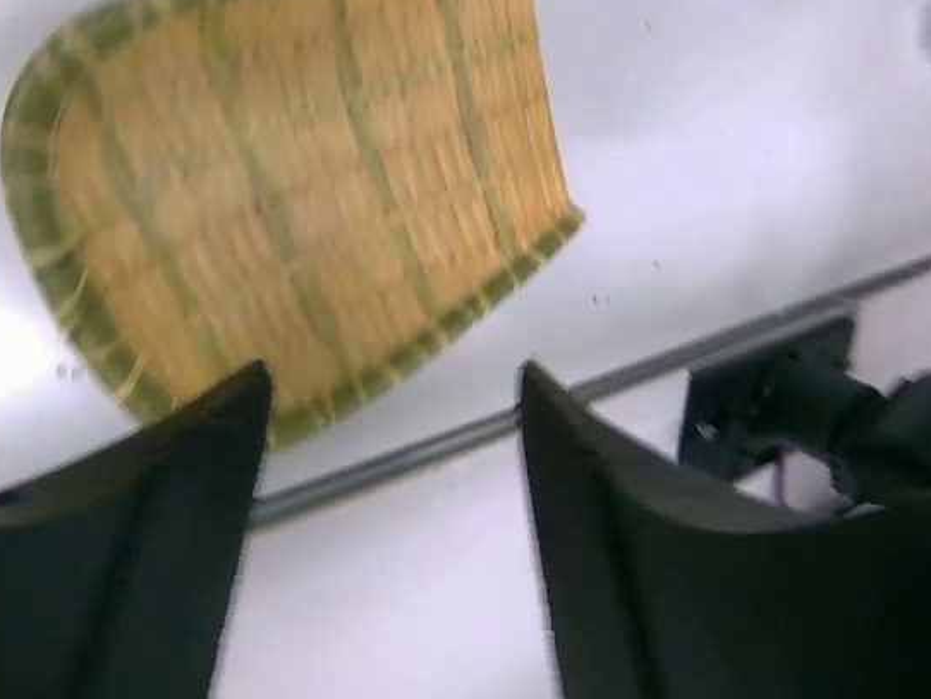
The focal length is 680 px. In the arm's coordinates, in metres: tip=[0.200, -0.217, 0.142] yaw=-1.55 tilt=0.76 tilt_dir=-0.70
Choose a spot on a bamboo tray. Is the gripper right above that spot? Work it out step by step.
Bamboo tray: at (282, 158)
Going straight down, the gripper lands at: (227, 244)
Gap right in the picture ~ 0.025 m
Gap up in the picture ~ 0.028 m
Picture right, in the arm's axes = (cos(yaw), sin(yaw)) = (cos(-1.55), sin(-1.55)) = (0.021, -1.000)
Picture up, in the arm's axes = (-sin(yaw), cos(yaw)) = (1.000, 0.021)
Move = gap right * picture right + gap up * picture up = 0.025 * (0.021, -1.000) + 0.028 * (1.000, 0.021) = (0.029, -0.024) m
Target = tip + move = (0.200, -0.217) + (0.029, -0.024) = (0.229, -0.241) m
Distance to move = sqrt(0.029**2 + (-0.024)**2) = 0.038 m
Lined up (within 0.02 m)? 0.038 >= 0.02, so no
